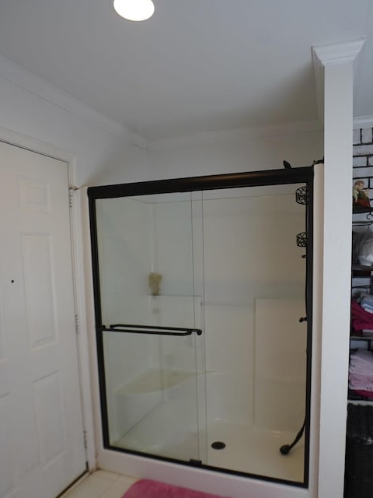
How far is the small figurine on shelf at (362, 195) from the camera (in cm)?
213.7
